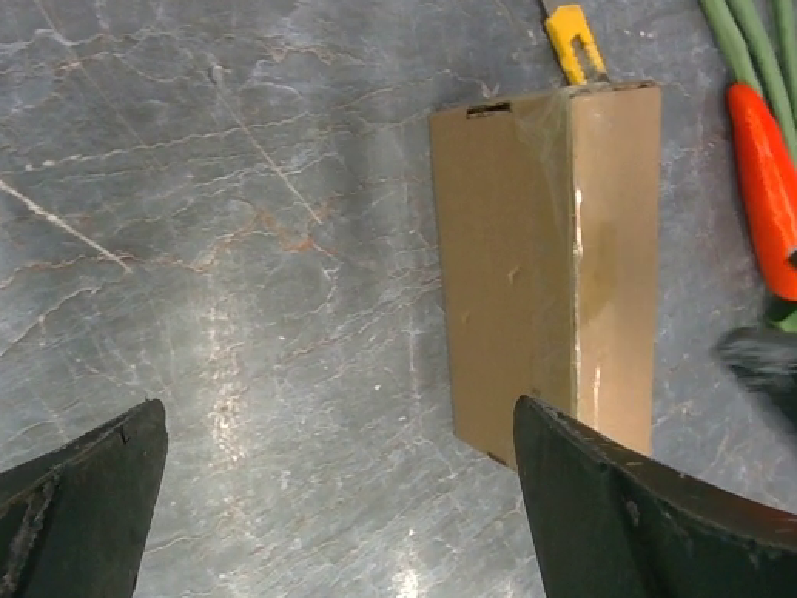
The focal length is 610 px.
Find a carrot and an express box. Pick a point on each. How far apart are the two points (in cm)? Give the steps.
Carrot: pixel (773, 184), depth ~ 41.2 cm
Express box: pixel (546, 261), depth ~ 25.3 cm
Difference in the image plane ~ 22.3 cm
Depth difference = 41.2 - 25.3 = 15.9 cm
Total distance = sqrt(difference in the image plane**2 + depth difference**2) = sqrt(22.3**2 + 15.9**2) = 27.4 cm
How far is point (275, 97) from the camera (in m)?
0.263
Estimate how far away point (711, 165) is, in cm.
41.4
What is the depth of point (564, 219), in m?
0.239
